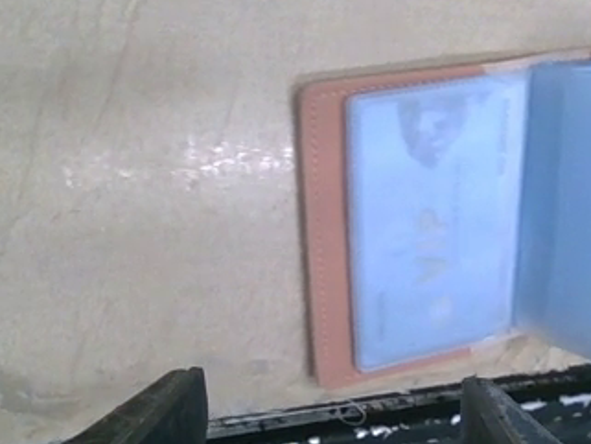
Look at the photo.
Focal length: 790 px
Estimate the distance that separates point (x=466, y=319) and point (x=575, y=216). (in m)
0.051
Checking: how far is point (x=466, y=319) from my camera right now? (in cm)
27.1
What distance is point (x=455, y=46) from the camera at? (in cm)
24.0
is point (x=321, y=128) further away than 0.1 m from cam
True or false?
true
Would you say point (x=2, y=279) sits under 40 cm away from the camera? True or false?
true
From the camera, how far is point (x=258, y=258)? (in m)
0.246
